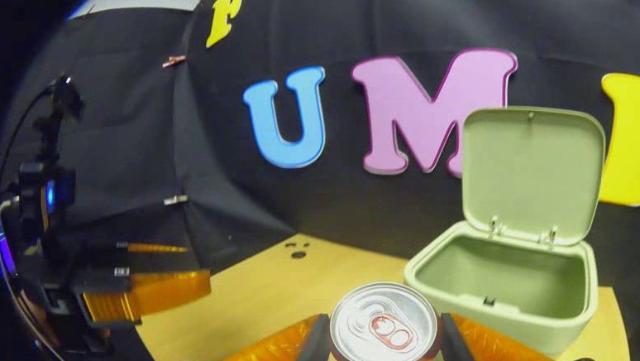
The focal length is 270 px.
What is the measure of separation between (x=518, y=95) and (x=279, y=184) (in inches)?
28.76

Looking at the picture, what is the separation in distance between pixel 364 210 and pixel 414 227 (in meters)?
0.150

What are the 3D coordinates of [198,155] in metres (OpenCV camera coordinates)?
(-0.478, -0.119, 0.950)

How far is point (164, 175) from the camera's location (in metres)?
0.859

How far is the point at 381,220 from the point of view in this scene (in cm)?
69.6

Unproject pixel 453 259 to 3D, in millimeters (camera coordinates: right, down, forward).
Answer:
(199, 135, 347)

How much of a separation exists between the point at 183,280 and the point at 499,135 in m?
0.392

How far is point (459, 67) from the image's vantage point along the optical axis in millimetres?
420

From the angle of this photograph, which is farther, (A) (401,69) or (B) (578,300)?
(A) (401,69)

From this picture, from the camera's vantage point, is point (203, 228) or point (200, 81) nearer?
point (200, 81)

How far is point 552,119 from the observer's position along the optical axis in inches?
8.50

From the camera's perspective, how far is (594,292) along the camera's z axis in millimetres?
120

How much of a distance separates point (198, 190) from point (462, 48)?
984 millimetres

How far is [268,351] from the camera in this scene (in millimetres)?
97

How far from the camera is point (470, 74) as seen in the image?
411 mm

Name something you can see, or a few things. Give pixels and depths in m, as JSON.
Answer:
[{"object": "open bin", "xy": [514, 291], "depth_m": 0.320}]

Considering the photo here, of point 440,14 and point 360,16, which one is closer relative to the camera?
point 440,14

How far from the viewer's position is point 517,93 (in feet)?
1.192
